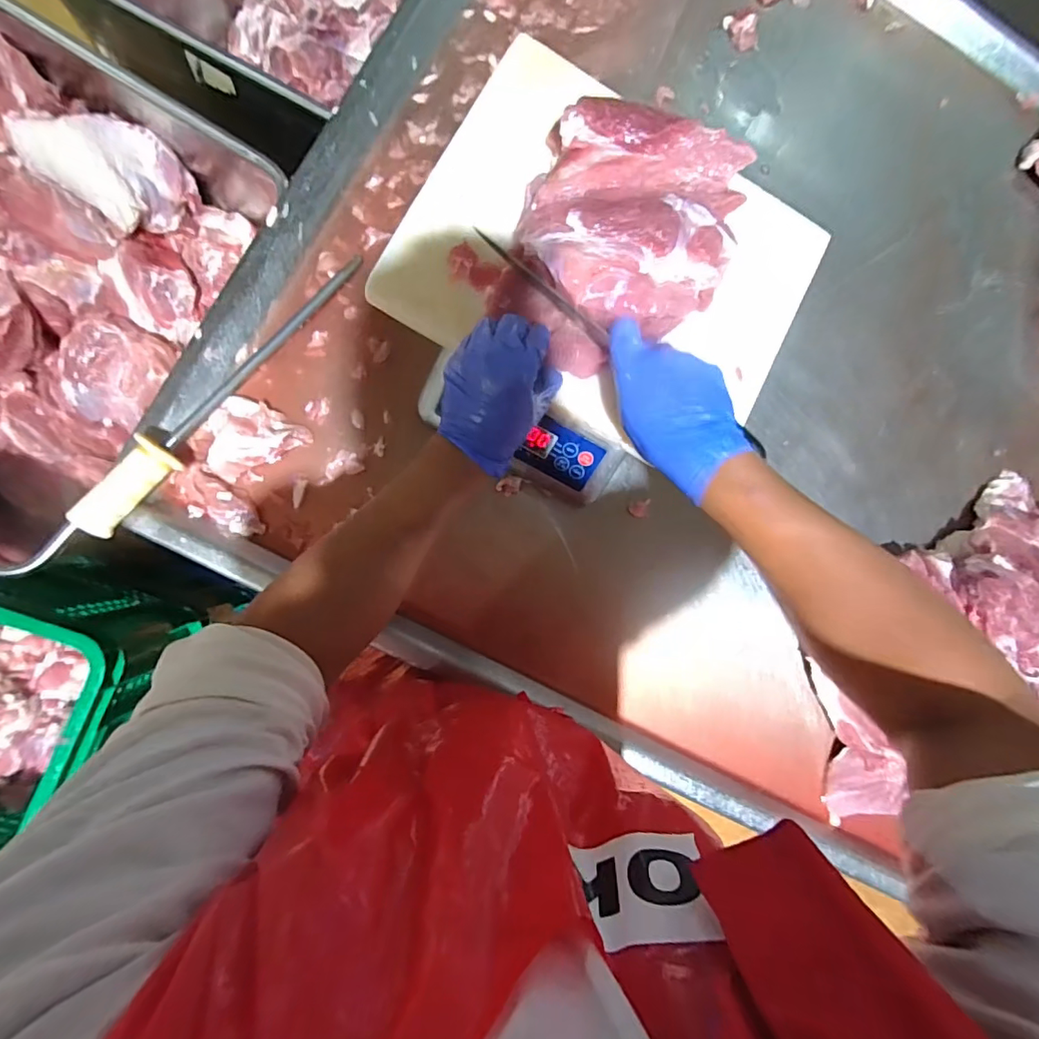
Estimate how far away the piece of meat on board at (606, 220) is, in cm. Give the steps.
Endpoints: (698, 121), (564, 372)
True size ≈ 24.7 cm
Size in pixels = √((698 − 564)² + (372 − 121)²) = 285 px
Focal length ≈ 500 px
Distance = focal length × true size ÷ size in pixels = 500 × 24.7 ÷ 285 = 43.3 cm
